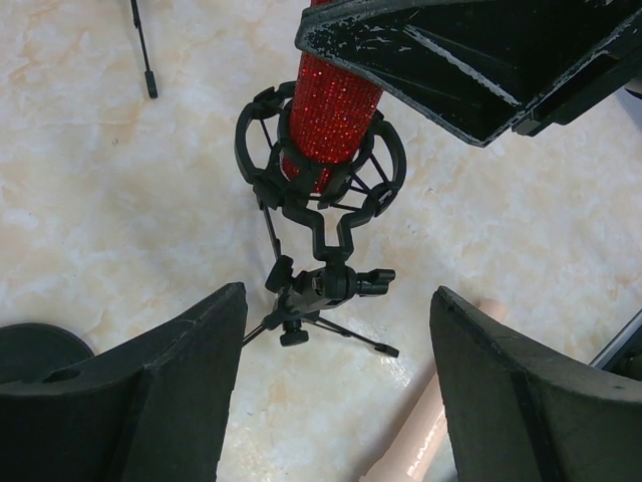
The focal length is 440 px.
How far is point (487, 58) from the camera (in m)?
0.143
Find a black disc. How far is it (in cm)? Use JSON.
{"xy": [18, 351], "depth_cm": 31.3}
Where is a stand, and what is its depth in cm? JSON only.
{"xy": [313, 291], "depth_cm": 22.0}
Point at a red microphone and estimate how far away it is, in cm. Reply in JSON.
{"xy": [337, 97], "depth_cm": 18.6}
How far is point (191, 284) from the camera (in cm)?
37.1
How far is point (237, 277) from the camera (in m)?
0.383
